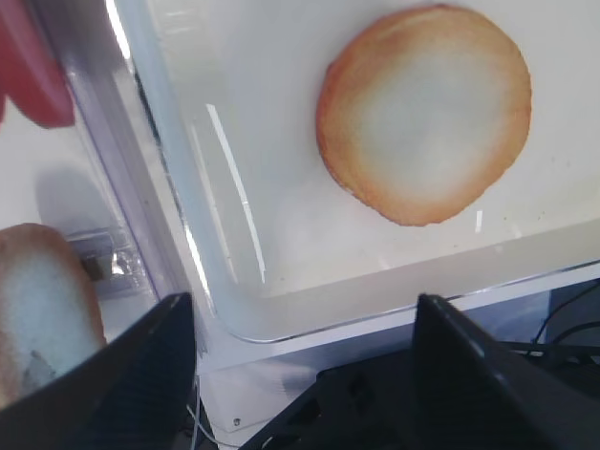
Distance from the point at <552, 136> to the point at <2, 319>, in inches? Tell me briefly.
Answer:
The distance is about 9.9 inches.
So how far is the point at <380, 422> from the point at <15, 129>, in inches? Tell me briefly.
Answer:
About 15.7 inches, straight-line.
Could you tell me how far apart the point at <27, 344> and the point at <342, 392> really are, in inches? Tell me briefly.
Answer:
I get 16.3 inches.
How much distance separates the camera from the point at <27, 344>, in inches? Tell me briefly.
Answer:
I'd estimate 6.3 inches.
